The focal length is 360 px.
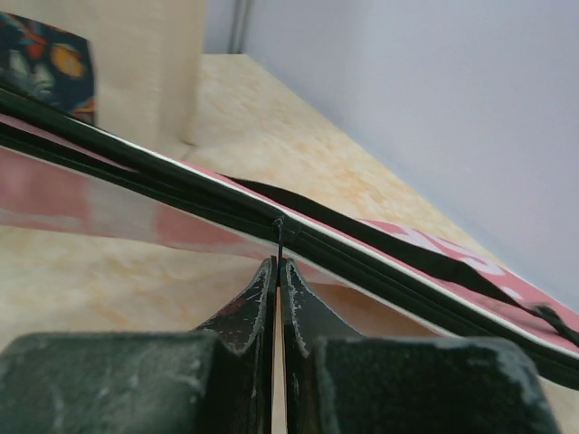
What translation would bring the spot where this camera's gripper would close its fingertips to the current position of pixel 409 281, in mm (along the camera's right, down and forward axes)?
(58, 8, 11)

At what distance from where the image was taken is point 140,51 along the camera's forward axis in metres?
0.279

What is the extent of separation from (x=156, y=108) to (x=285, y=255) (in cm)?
23.3

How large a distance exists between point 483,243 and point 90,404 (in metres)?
0.558

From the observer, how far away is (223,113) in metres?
0.559

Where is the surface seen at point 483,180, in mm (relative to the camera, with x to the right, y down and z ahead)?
(271, -55, 491)

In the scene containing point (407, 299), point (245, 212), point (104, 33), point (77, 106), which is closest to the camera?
point (245, 212)

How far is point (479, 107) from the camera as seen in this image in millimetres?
469

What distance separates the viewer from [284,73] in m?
0.717

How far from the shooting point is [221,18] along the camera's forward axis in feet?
2.409

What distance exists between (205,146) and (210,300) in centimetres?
24.1

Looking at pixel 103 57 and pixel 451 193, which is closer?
pixel 103 57

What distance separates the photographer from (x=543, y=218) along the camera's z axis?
45.0 centimetres

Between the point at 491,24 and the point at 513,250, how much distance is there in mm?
295

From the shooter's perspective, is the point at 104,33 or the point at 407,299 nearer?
the point at 407,299

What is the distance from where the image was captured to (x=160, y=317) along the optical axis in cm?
29.2

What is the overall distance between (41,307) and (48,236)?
0.245ft

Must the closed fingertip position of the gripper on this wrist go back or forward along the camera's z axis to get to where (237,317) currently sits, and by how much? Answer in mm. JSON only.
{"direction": "back", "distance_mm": 63}

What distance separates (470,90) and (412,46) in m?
0.110

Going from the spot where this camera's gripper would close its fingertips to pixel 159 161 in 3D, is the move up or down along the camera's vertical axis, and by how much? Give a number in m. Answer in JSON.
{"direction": "up", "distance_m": 0.040}

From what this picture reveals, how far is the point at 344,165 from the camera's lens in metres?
0.546

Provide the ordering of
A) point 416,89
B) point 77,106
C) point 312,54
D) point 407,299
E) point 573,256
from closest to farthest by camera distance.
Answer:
point 407,299 → point 77,106 → point 573,256 → point 416,89 → point 312,54

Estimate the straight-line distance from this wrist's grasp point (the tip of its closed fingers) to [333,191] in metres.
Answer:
0.352

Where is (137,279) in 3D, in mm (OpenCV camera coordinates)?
(-133, 53, 311)

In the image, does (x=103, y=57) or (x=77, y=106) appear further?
(x=77, y=106)

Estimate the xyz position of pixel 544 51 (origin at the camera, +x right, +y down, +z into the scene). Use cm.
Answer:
(29.3, -19.3, 40.3)

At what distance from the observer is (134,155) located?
0.391ft
